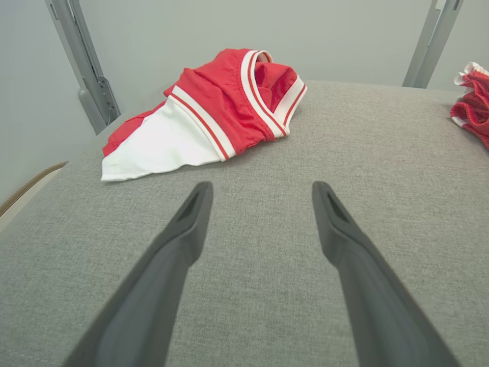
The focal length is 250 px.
* **the garment near (226, 110) major axis length (centimeters):** 24.8
